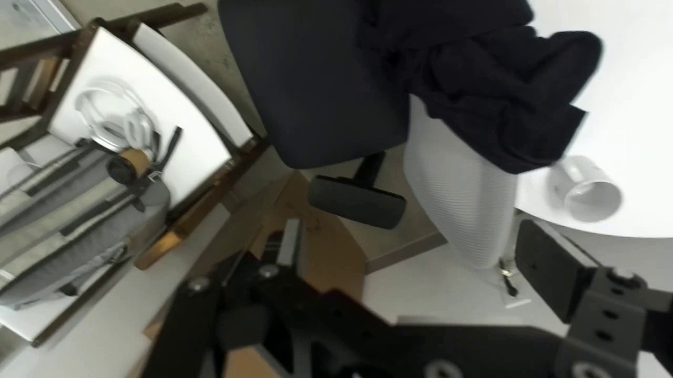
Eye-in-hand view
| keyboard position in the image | No keyboard visible |
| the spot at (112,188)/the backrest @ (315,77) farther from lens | The spot at (112,188) |
